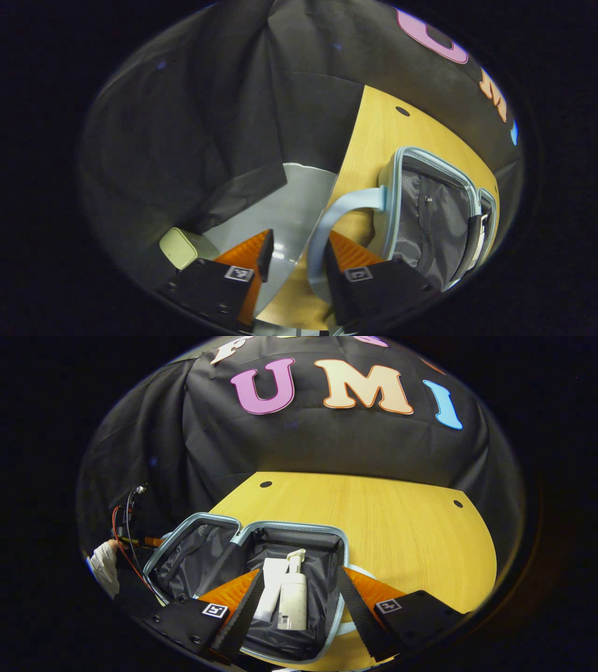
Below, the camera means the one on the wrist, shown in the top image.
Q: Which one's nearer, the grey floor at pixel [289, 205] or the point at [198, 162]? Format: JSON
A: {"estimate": "point at [198, 162]"}
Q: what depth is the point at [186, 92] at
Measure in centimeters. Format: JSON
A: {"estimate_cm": 24.9}
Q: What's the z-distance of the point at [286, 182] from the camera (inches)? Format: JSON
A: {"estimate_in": 33.0}
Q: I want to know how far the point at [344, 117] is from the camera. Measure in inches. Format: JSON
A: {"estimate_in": 22.7}
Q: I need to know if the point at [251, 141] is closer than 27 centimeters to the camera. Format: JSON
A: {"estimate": false}
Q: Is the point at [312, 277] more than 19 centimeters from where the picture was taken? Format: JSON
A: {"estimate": false}
